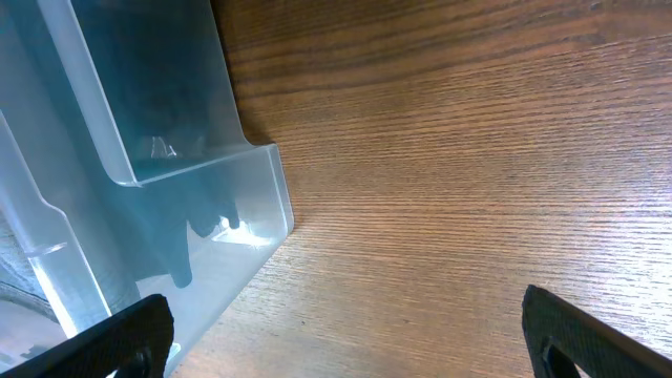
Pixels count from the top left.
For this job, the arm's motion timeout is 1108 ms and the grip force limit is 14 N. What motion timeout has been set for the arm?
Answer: The arm's motion timeout is set to 1108 ms.
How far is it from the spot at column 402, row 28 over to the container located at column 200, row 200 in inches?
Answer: 5.4 inches
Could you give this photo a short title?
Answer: Clear tray on a tabletop
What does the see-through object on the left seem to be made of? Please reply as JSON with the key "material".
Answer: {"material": "clear plastic"}
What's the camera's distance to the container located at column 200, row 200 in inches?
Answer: The container located at column 200, row 200 sits about 7.3 inches away.
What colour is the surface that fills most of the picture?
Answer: Brown
